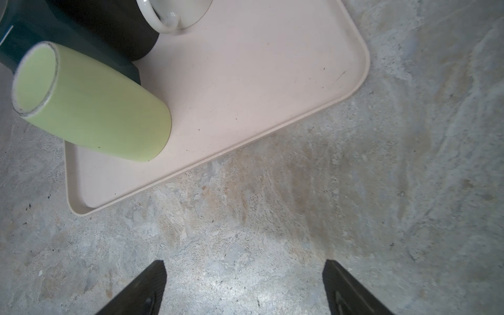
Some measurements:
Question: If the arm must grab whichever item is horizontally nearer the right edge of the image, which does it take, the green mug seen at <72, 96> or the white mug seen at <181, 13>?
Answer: the white mug

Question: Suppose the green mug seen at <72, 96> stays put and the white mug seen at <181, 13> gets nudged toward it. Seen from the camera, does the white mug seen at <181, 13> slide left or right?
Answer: left

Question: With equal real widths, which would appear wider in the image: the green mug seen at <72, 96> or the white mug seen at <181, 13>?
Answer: the green mug

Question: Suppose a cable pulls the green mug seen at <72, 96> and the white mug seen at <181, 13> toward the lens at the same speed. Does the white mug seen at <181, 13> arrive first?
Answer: no

